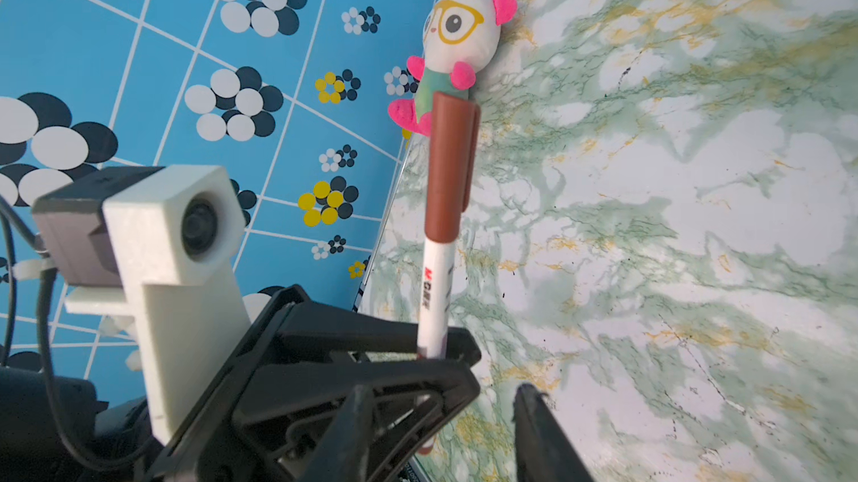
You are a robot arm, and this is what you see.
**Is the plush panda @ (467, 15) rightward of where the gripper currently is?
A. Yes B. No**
A.

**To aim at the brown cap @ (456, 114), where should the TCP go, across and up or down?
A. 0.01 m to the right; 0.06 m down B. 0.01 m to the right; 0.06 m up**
B.

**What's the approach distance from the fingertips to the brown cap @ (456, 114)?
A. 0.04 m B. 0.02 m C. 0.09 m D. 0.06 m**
A.

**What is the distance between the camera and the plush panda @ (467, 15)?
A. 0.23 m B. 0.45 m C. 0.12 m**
B.

